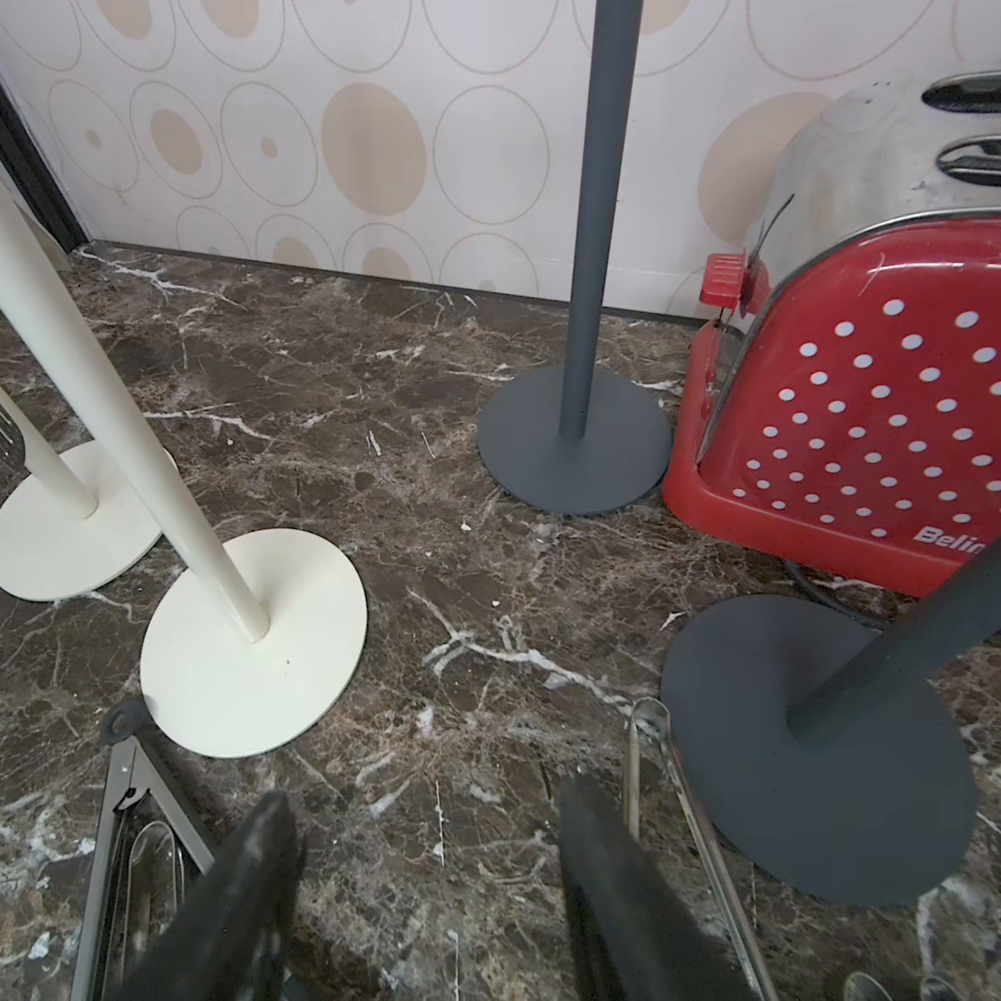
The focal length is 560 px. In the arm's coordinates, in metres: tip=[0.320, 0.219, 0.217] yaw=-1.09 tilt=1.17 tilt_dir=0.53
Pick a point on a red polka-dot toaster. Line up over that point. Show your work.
Red polka-dot toaster: at (967, 300)
Where the gripper would land: (480, 935)
Offset right in the image ≈ 0.198 m
Offset up in the image ≈ 0.166 m
Image right, in the arm's axes = (cos(yaw), sin(yaw)) = (cos(-1.09), sin(-1.09)) = (0.462, -0.887)
Image up, in the arm's axes = (-sin(yaw), cos(yaw)) = (0.887, 0.462)
Move = offset right × image right + offset up × image up = 0.198 × (0.462, -0.887) + 0.166 × (0.887, 0.462) = (0.239, -0.099) m
Goal = tip + move = (0.320, 0.219) + (0.239, -0.099) = (0.559, 0.120) m
Distance to move = √(0.239² + (-0.099)²) = 0.259 m
Lined up before moving (within 0.02 m)? 0.259 ≥ 0.02, so no
